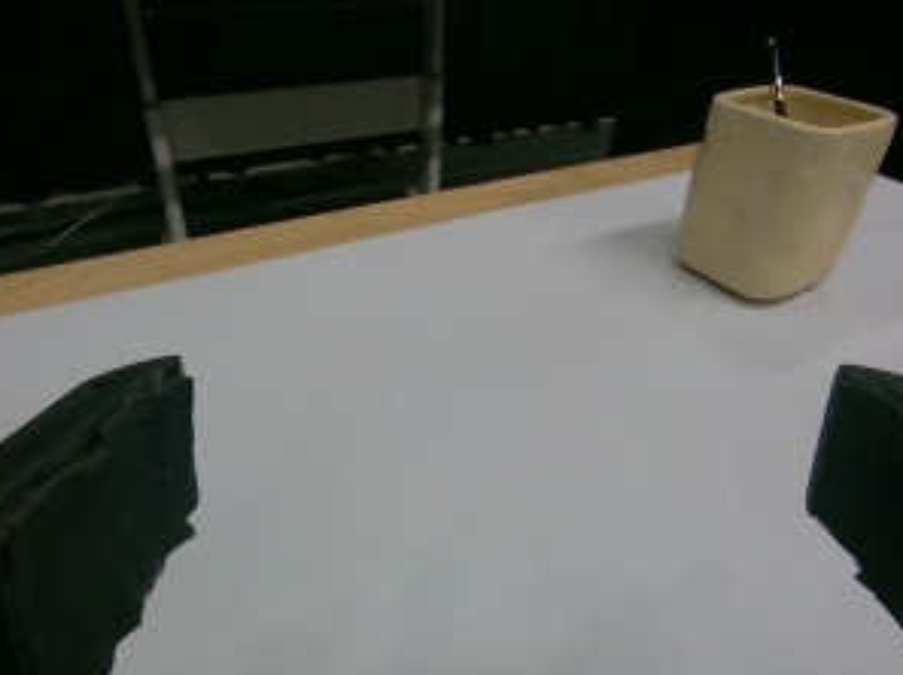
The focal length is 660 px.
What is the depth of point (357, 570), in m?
0.24
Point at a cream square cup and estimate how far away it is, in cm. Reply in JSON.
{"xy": [788, 168], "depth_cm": 36.4}
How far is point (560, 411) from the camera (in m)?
0.33
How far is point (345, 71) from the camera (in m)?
2.08
